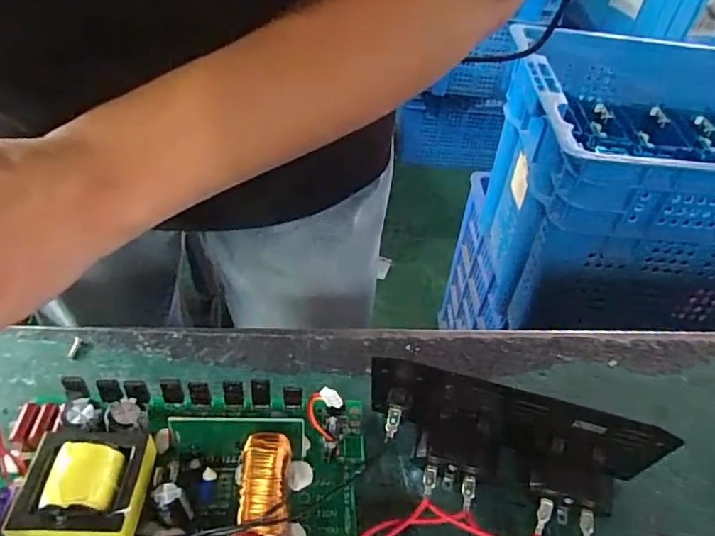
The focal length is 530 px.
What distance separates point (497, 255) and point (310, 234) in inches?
20.89

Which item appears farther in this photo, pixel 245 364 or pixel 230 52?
pixel 245 364

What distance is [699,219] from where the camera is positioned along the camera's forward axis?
604mm

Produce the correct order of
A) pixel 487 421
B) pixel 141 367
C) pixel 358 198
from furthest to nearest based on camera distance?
1. pixel 358 198
2. pixel 141 367
3. pixel 487 421

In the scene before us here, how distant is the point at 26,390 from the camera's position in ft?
0.941

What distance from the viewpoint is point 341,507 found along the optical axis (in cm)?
23.9

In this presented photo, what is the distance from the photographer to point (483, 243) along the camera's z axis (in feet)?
3.307

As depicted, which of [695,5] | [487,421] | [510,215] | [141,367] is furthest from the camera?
[695,5]

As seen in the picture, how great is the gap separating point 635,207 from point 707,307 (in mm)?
206

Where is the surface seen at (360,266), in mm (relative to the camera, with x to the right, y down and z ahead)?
(3, 2, 462)

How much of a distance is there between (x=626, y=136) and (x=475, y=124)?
339mm

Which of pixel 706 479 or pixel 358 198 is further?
pixel 358 198

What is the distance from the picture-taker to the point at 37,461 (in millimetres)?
220

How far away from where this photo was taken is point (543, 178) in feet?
2.198

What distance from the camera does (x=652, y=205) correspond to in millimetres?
601

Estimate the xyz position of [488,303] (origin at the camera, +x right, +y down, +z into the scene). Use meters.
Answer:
(0.237, 0.069, 0.966)

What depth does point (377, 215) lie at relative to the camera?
46.0cm

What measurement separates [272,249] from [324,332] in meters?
0.128

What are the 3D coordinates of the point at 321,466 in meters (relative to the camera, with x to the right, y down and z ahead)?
(-0.018, 0.099, 0.253)

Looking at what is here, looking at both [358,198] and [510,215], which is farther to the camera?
[510,215]

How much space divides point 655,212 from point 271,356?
0.494m

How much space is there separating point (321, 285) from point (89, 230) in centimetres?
25.5

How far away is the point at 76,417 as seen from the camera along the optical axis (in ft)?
0.794
